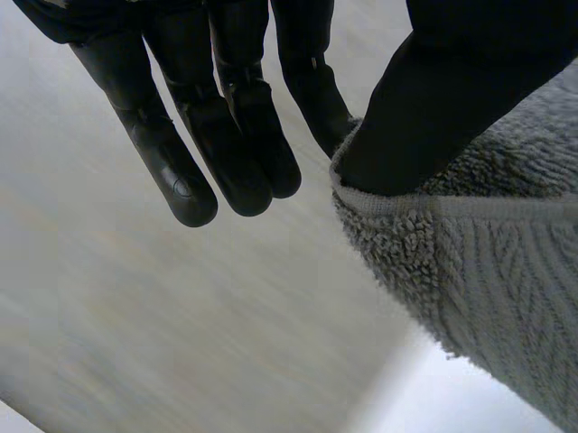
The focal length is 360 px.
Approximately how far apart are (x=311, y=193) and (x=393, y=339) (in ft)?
0.888

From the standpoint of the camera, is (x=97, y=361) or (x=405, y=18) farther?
(x=405, y=18)

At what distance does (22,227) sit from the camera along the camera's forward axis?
1.752 feet

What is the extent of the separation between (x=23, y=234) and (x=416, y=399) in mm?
625

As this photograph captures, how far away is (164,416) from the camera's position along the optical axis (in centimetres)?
52.6

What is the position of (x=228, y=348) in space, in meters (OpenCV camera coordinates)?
(-0.095, 0.199, 0.544)

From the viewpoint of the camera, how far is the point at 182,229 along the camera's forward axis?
55.5 cm

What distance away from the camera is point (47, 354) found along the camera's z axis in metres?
0.520

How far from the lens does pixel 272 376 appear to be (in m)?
0.546

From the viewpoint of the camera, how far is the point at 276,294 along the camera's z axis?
1.832 feet

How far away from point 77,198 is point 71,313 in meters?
0.174

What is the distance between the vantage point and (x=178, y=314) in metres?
0.542

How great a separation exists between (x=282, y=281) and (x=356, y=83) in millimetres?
358

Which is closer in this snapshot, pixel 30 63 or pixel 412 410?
pixel 412 410

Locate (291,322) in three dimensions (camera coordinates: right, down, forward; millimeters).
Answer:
(2, 162, 556)

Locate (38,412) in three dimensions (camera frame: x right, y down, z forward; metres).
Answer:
(-0.365, 0.281, 0.511)

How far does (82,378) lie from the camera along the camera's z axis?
521mm

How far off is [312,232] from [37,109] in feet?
1.559

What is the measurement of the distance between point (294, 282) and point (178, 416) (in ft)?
0.869

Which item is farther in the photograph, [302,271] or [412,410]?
[302,271]

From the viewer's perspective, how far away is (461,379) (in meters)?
0.439
